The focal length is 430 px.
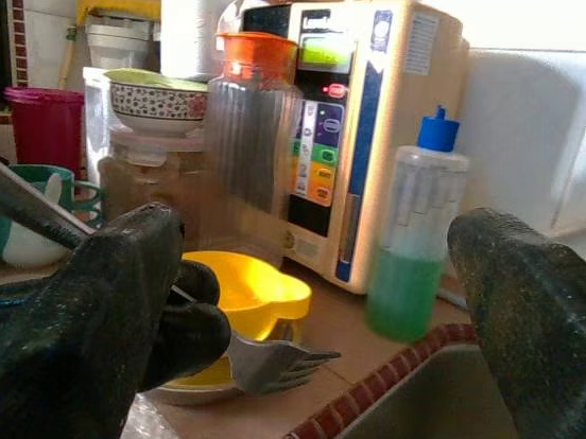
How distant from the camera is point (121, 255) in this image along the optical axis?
6.9 centimetres

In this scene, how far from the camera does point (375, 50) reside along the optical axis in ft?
1.20

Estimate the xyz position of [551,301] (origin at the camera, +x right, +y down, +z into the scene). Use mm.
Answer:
(39, 12, 66)

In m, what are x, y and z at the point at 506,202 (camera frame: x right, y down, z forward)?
(0.236, -0.020, 0.478)

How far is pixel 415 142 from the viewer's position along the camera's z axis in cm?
39.5

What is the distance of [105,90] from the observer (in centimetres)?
48.4

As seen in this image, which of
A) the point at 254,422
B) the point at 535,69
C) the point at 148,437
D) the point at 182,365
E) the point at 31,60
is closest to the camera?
the point at 182,365

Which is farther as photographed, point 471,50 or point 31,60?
point 31,60

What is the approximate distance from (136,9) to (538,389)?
2.602 feet

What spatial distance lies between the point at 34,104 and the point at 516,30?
623 millimetres

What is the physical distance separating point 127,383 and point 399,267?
32.1 centimetres

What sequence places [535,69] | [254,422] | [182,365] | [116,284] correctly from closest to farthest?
[116,284] < [182,365] < [254,422] < [535,69]

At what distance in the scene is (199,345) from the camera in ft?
0.35

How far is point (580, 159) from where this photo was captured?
1.410 ft

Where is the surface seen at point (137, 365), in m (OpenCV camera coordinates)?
(-0.028, 0.026, 0.076)

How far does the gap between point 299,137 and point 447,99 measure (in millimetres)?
154

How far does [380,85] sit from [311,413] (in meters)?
0.27

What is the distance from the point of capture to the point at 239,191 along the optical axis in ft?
1.46

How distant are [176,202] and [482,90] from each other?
1.182 feet

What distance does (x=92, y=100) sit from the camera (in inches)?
19.81

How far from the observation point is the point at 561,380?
0.07 metres

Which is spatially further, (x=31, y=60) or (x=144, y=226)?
(x=31, y=60)

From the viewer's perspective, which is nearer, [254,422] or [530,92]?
[254,422]
